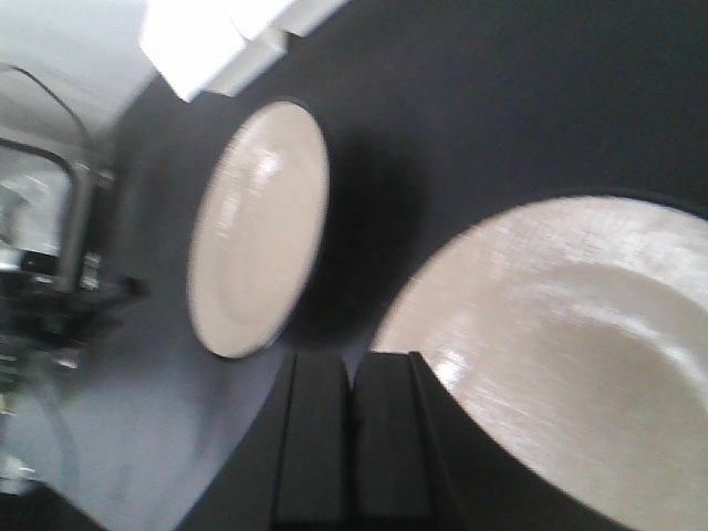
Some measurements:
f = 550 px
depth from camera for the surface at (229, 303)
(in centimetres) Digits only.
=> 43.5
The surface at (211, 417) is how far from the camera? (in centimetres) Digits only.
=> 51.5
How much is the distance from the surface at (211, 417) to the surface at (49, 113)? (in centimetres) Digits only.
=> 79.9
